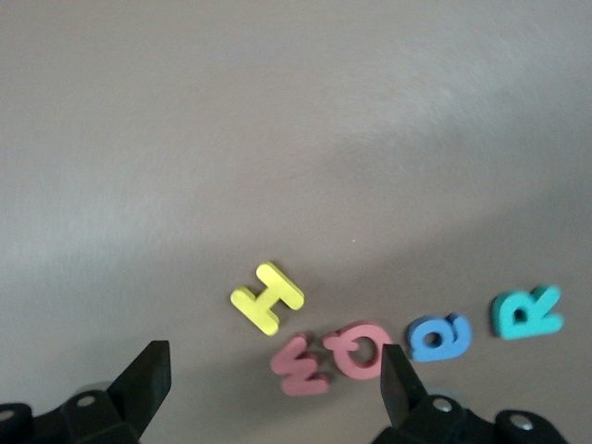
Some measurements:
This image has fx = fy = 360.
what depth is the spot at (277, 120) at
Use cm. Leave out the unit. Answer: 19.2
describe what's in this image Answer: Five colorful letter-shaped pieces lie on a plain greyish surface, with two black gripper fingers at the bottom of the view.
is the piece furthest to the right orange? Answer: No, the piece furthest to the right is teal.
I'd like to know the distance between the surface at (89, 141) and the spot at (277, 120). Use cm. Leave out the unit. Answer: 10.3
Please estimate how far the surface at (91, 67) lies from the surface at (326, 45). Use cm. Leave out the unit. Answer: 12.6
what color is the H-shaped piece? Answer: yellow
